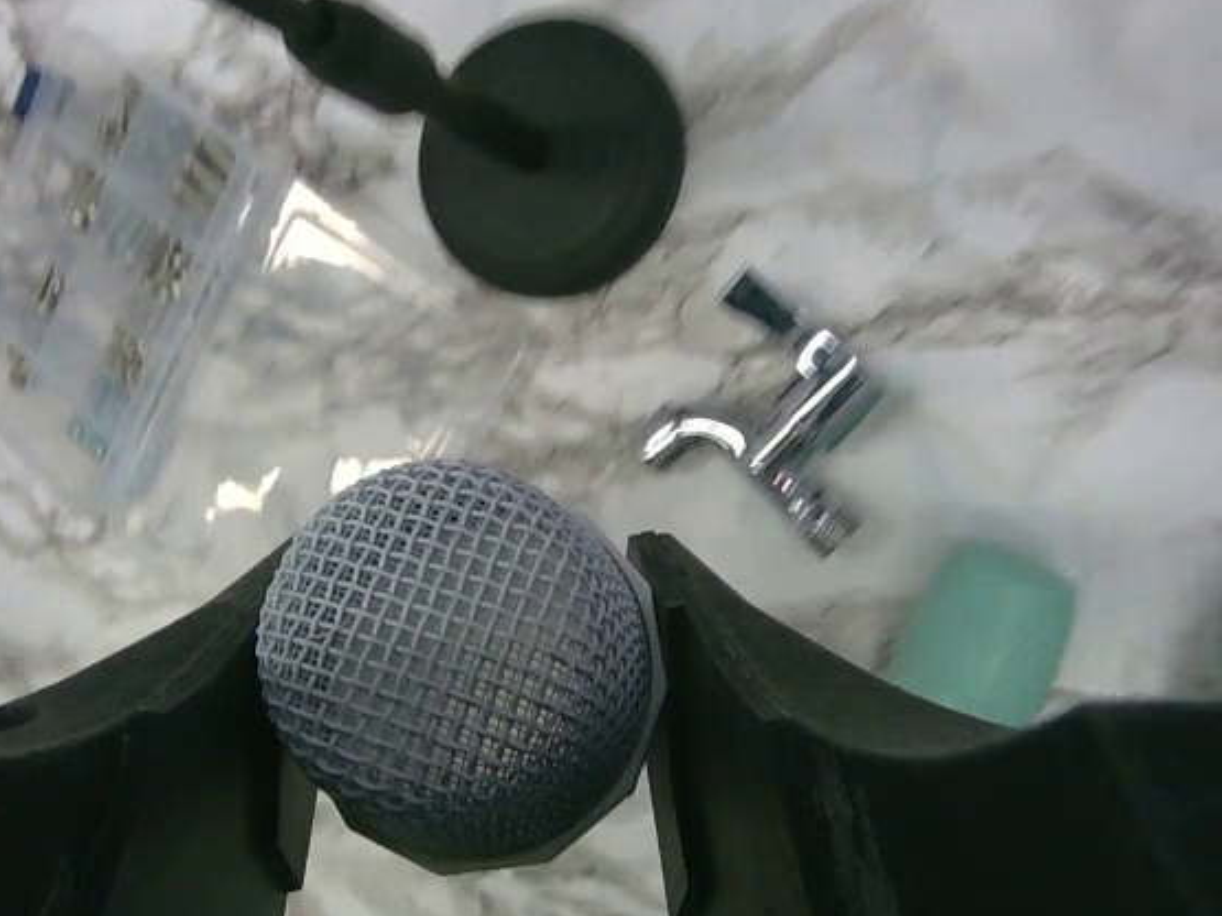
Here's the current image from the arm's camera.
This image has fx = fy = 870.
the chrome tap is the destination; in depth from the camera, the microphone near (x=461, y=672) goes farther
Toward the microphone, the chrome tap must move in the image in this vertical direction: down.
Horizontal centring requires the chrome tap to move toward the left.
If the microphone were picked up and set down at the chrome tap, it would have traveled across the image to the right.
